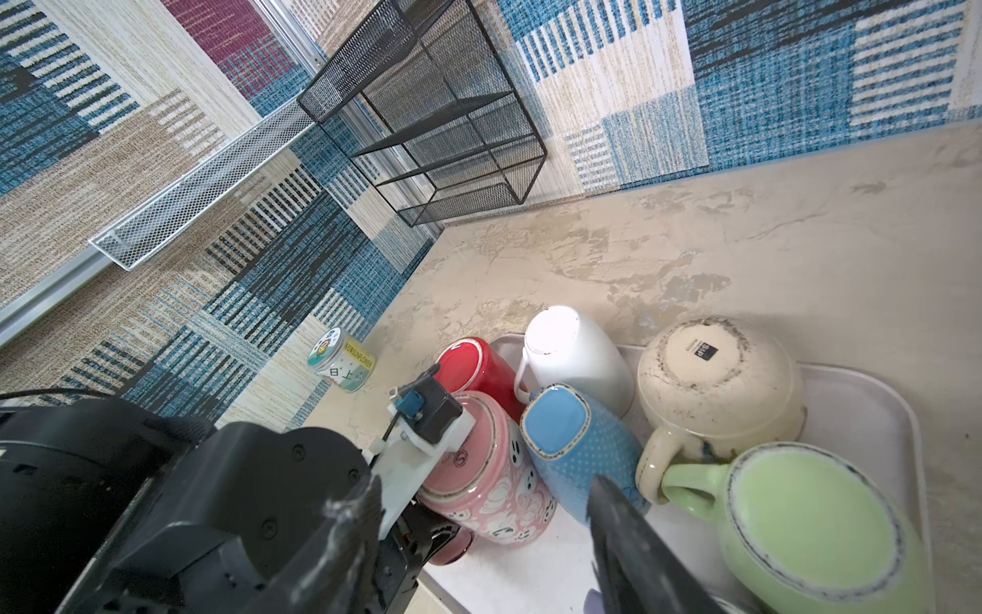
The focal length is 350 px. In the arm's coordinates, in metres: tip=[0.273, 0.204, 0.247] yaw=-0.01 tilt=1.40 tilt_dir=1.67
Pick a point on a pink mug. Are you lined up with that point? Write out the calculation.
Pink mug: pixel (478, 478)
Going straight down, the gripper lands: below the image
Offset right in the image ≈ -0.076 m
Offset up in the image ≈ 0.073 m
Image right, in the arm's axes = (cos(yaw), sin(yaw)) = (cos(-0.01), sin(-0.01)) = (1.000, -0.010)
Image up, in the arm's axes = (-sin(yaw), cos(yaw)) = (0.010, 1.000)
Move = offset right × image right + offset up × image up = -0.076 × (1.000, -0.010) + 0.073 × (0.010, 1.000) = (-0.075, 0.074) m
Goal = tip + move = (0.273, 0.204) + (-0.075, 0.074) = (0.198, 0.278) m
Length of the move = √((-0.075)² + 0.074²) = 0.105 m
Lined up (within 0.02 m)? 0.105 ≥ 0.02, so no
